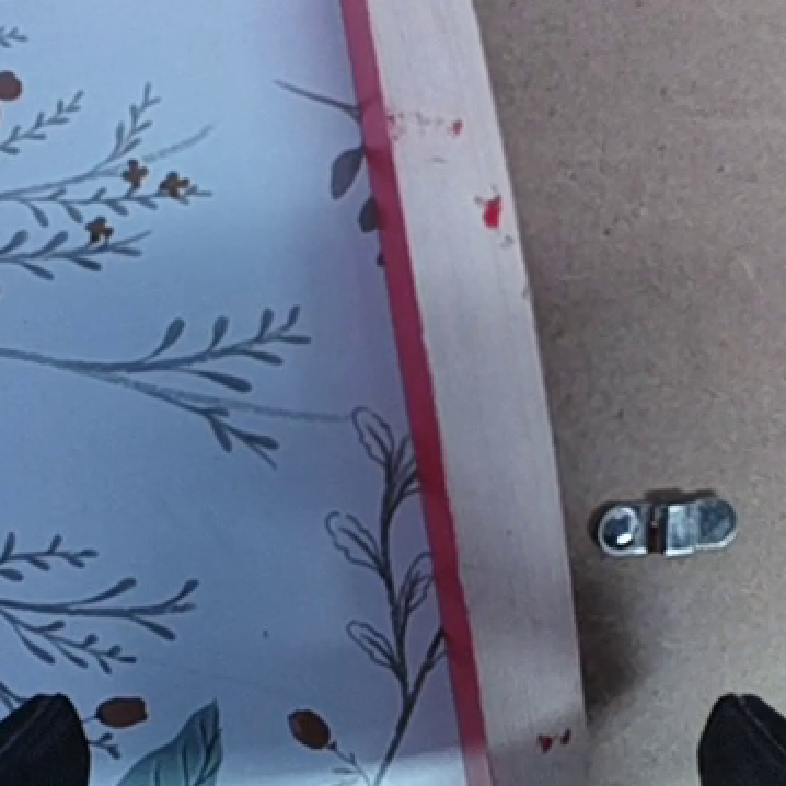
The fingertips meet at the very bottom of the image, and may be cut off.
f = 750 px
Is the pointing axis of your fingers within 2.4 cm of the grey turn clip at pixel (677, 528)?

no

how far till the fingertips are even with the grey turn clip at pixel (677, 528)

27 mm along the approach axis.

